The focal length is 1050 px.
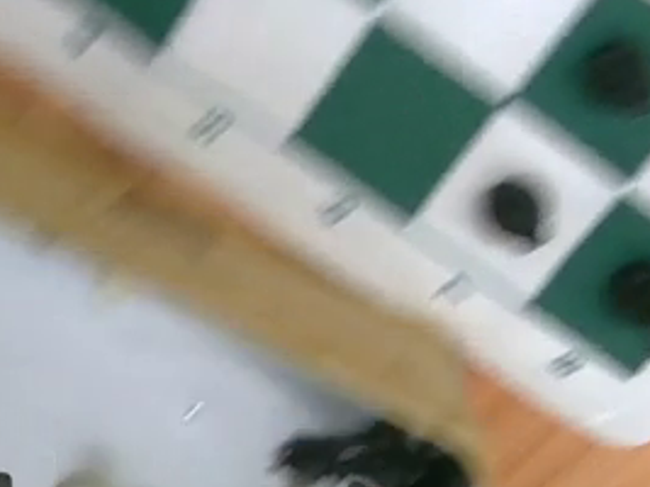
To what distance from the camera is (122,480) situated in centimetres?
29.2

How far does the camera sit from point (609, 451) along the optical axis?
0.972 feet

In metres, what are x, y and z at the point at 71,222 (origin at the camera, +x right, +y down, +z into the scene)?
(-0.053, -0.004, 0.216)

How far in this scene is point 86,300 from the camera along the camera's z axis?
0.894 feet

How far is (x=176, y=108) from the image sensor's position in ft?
0.840

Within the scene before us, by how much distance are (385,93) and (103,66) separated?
2.63 inches

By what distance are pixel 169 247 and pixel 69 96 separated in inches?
1.98

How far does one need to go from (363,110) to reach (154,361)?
0.085 m

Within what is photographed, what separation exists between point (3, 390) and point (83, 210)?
0.267 ft

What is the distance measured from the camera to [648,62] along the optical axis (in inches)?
10.02

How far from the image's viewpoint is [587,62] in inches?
10.02

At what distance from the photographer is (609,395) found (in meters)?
0.288

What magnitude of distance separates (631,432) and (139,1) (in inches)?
6.72

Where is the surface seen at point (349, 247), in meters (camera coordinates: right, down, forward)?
(0.005, 0.002, 0.270)

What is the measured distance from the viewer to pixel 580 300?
0.277 meters

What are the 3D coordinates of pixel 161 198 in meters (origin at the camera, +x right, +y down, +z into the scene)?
(-0.040, -0.011, 0.258)

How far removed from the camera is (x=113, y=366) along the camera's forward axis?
0.917ft

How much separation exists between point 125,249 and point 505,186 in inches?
3.82
